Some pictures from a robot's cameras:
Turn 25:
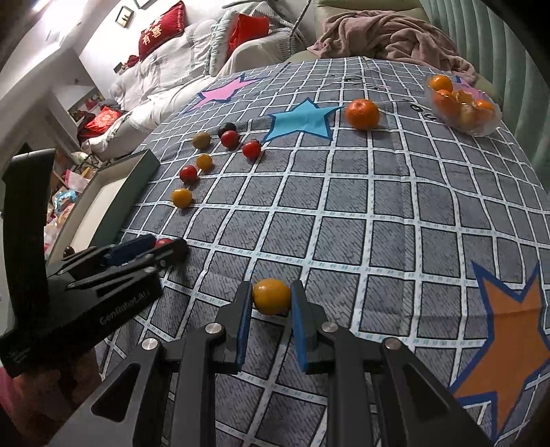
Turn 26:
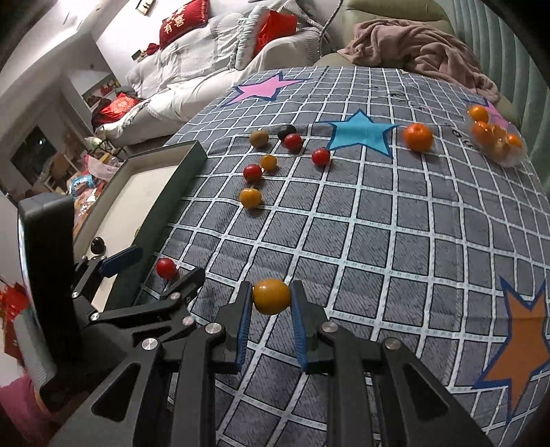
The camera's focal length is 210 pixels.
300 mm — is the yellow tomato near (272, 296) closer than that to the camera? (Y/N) Y.
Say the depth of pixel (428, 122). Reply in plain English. Estimated at 226 mm.
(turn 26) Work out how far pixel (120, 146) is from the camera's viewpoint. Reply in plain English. Maybe 2012 mm.
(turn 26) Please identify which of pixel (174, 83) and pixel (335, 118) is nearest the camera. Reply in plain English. The nearer one is pixel (335, 118).
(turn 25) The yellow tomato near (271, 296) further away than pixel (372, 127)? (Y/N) N.
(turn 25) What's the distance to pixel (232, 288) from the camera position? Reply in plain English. About 147 mm from the camera.
